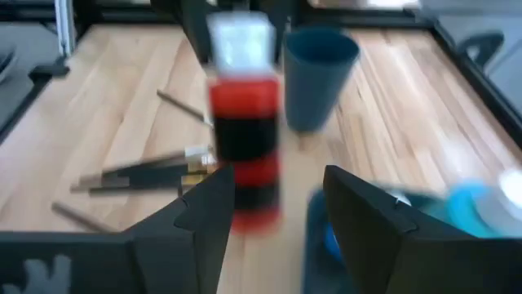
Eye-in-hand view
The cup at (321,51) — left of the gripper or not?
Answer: nope
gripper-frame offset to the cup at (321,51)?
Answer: right 6.9 cm, up 5.3 cm, forward 26.4 cm
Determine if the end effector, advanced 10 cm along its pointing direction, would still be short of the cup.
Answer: yep
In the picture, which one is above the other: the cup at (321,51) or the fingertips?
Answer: the cup at (321,51)
